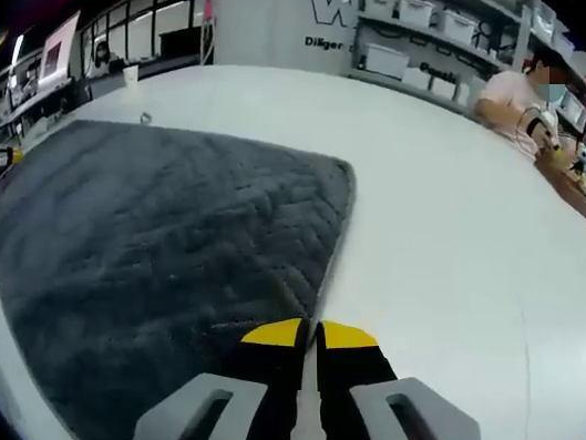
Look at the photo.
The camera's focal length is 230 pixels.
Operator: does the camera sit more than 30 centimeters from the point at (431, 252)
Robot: no
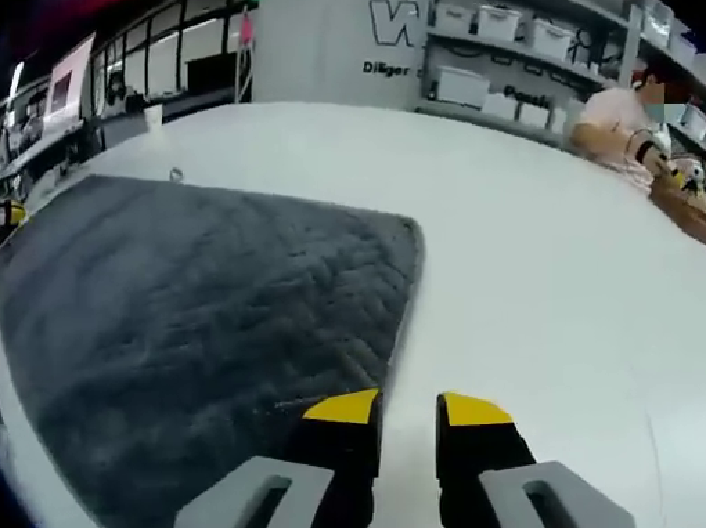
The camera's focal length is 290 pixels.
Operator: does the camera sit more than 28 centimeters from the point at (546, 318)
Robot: no
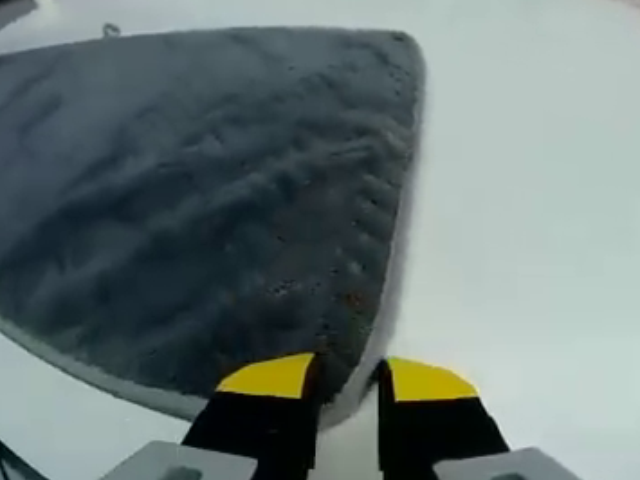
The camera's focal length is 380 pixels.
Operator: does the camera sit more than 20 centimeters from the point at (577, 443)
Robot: no
